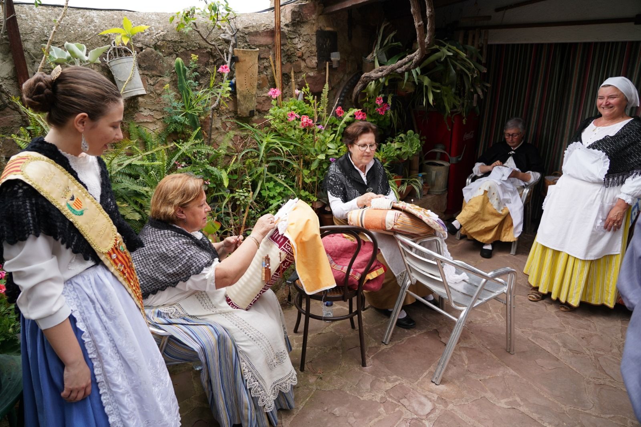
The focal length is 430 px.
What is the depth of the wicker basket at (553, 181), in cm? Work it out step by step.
Opposite edges: (561, 172), (543, 191)
Physical size ≈ 27.9 cm
Apparent size = √((561 - 543)² + (191 - 172)²) = 26 px
Depth = focal length · physical size / apparent size = 430 · 27.9 / 26 = 461.4 cm
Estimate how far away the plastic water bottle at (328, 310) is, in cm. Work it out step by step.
Opposite edges: (327, 301), (327, 317)
Physical size ≈ 10.1 cm
Apparent size = 317 - 301 = 16 px
Depth = focal length · physical size / apparent size = 430 · 10.1 / 16 = 271.4 cm
